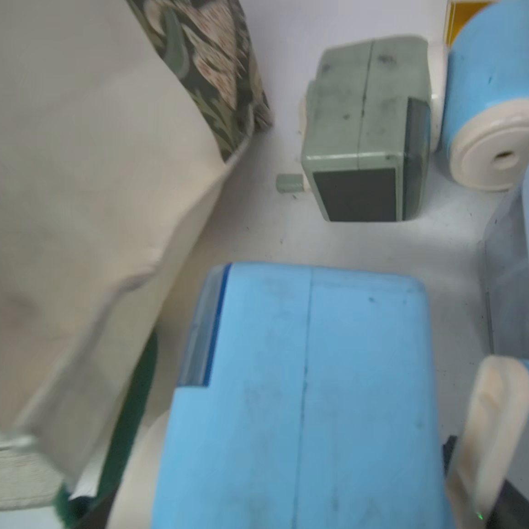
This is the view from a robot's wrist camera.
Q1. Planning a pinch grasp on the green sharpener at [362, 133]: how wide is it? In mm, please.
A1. 57 millimeters

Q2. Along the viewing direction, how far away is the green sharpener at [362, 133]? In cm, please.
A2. 14.2 centimeters

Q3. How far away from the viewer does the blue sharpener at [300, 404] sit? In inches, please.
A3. 2.5 inches

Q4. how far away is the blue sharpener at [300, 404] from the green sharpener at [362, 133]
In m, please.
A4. 0.123 meters

